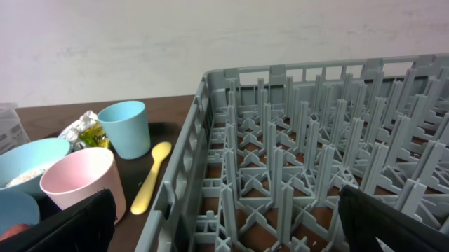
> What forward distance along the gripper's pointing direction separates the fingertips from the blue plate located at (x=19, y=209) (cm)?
13.7 cm.
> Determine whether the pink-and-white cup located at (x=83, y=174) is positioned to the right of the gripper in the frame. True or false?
False.
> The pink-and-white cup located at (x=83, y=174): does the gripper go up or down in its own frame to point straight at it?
Down.
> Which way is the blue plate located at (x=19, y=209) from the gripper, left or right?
Left.
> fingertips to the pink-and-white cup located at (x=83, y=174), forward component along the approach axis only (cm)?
16.6 cm.
